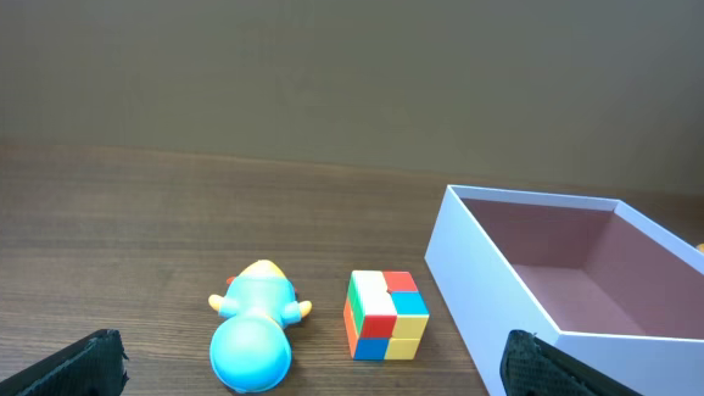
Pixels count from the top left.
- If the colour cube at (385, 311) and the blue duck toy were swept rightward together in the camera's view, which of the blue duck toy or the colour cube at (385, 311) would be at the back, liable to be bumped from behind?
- the blue duck toy
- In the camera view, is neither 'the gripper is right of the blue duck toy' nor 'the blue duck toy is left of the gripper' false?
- yes
